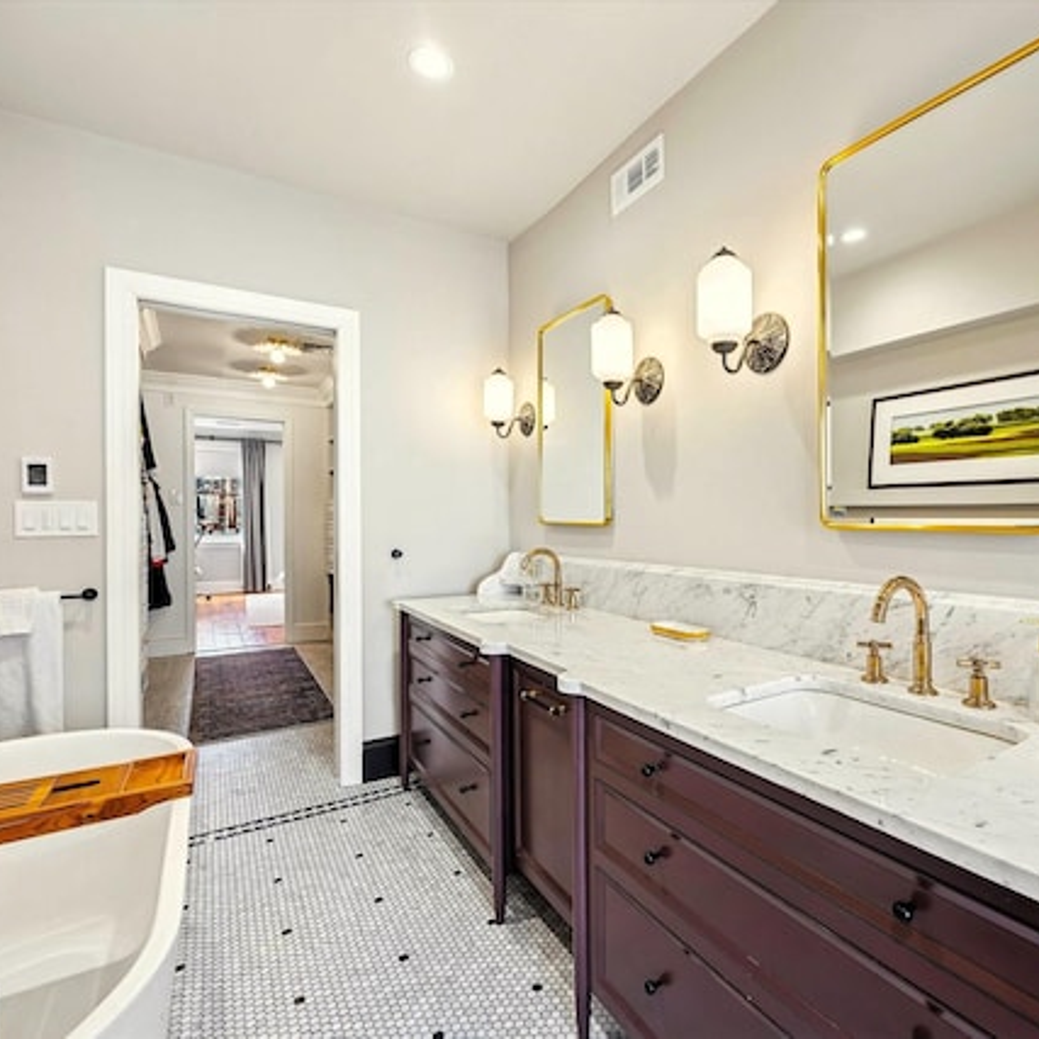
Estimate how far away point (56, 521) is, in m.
2.33
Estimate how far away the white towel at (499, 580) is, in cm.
300.1
